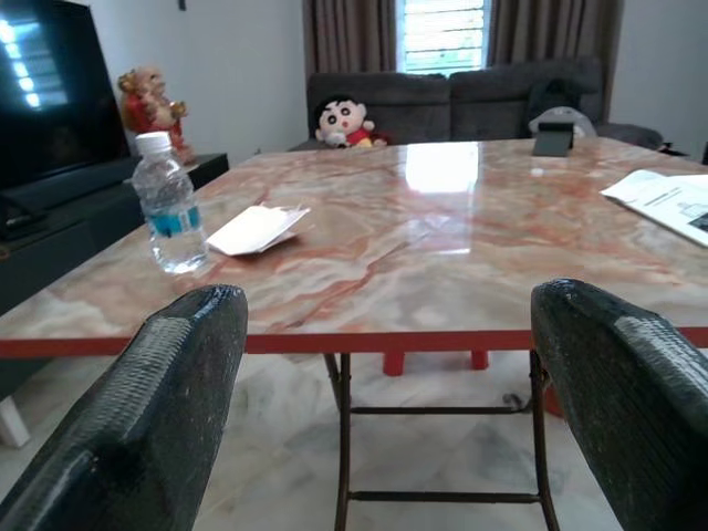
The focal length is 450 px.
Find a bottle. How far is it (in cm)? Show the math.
Position in the image: (160, 181)
Edges: (147, 134), (189, 272)
Span in the image = sqrt((189 - 147)^2 + (272 - 134)^2) = 144 px
Actual span: about 13.6 cm
Distance from the camera = focal length * actual span / span in the image = 450 * 13.6 / 144 = 42.5 cm
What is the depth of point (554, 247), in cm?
45.0
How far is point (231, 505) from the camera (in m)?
0.981
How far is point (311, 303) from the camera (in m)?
0.375
